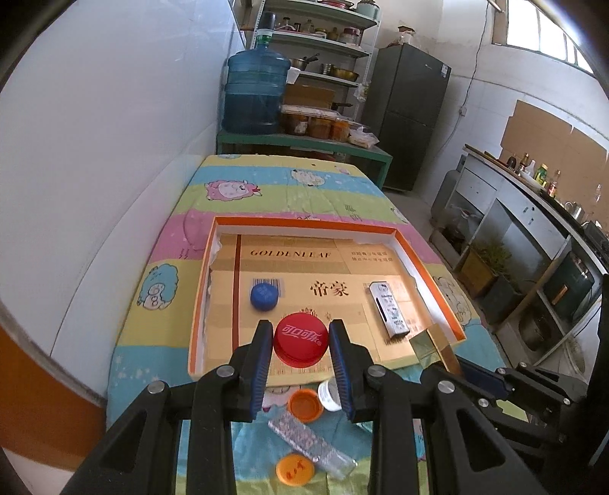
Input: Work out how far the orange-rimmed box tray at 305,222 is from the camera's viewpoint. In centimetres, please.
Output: 35.0
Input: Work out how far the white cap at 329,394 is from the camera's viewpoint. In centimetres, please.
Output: 17.4
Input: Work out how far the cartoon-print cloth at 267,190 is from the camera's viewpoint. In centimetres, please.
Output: 47.8
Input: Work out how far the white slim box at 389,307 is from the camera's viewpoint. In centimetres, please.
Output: 26.9
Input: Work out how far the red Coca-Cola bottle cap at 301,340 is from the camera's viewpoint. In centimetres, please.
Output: 11.9
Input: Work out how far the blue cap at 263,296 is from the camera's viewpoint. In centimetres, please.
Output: 24.5
